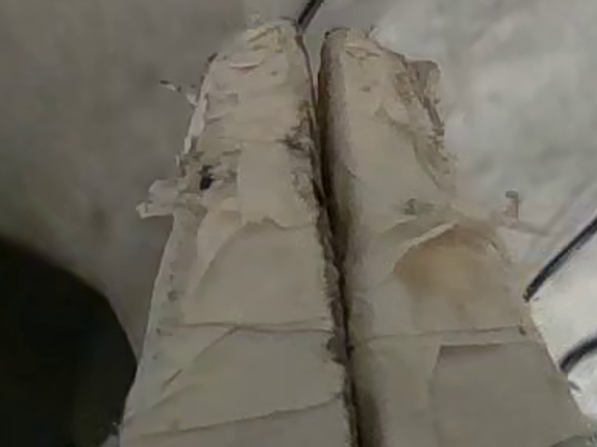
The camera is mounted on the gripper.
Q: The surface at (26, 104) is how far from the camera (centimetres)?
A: 50.0
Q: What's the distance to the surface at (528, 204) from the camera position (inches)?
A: 21.1
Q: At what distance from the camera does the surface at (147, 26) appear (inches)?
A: 18.8
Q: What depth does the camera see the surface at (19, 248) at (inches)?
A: 20.8
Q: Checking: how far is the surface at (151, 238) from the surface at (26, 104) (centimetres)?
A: 10.4
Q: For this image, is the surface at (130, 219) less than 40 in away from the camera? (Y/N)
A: Y
